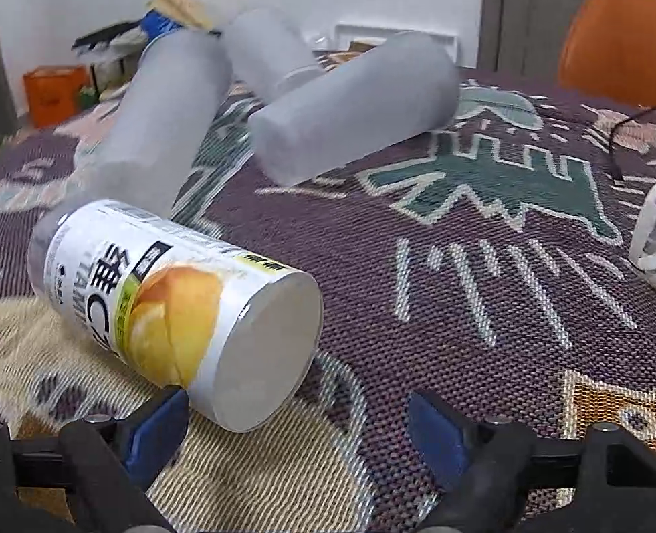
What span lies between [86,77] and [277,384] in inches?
97.51

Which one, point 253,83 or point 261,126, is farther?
point 253,83

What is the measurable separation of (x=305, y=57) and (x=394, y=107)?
0.328 feet

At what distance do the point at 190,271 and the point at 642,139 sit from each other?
0.449 metres

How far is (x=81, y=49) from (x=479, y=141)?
6.570 feet

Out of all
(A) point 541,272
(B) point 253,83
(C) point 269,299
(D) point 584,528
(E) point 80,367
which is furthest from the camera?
(B) point 253,83

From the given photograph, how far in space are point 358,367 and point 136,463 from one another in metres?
0.124

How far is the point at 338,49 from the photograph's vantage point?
171.0 cm

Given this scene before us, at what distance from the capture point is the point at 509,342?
0.217m

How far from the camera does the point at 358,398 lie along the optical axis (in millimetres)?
193

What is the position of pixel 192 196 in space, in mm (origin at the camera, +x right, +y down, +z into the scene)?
(-88, -46, 315)

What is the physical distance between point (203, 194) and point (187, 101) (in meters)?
0.068

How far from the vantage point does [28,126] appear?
2.371 metres

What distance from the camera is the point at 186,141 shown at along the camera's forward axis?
308mm

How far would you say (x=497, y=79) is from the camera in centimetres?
52.3

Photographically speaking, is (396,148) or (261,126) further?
(396,148)

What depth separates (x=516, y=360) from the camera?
207mm

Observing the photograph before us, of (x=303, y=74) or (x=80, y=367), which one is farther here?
(x=303, y=74)

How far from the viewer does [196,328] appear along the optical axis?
14.7cm

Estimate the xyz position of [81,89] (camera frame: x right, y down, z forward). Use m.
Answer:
(-1.187, -0.876, 2.112)

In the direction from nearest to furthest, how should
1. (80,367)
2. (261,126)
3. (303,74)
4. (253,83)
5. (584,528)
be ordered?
(584,528) < (80,367) < (261,126) < (303,74) < (253,83)

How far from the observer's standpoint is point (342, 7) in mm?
1667

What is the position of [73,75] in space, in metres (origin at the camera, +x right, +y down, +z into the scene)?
(-1.218, -0.940, 2.067)
